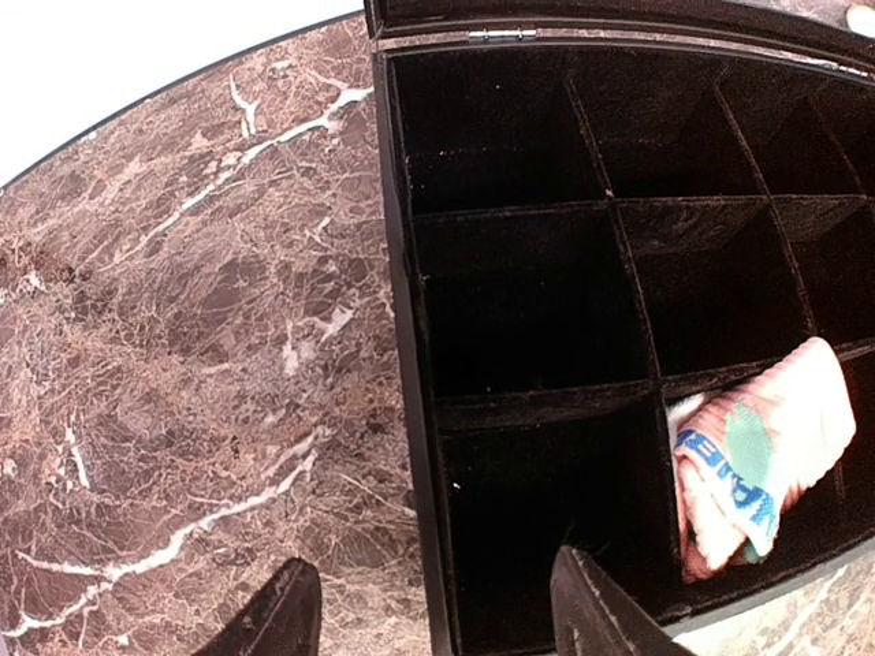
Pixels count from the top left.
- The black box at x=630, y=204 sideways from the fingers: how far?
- 8.1 cm to the right, approximately.
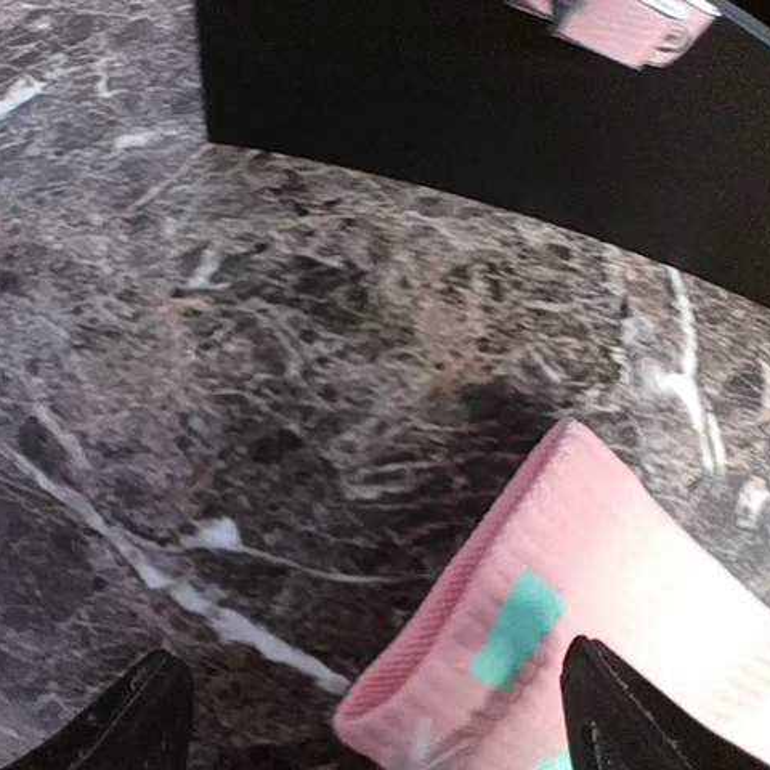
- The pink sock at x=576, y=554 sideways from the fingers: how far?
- 4.3 cm to the right, approximately.
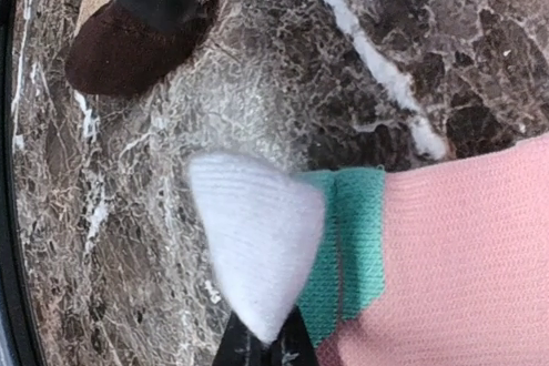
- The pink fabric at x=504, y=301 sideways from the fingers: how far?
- 5.2 cm to the right, approximately.
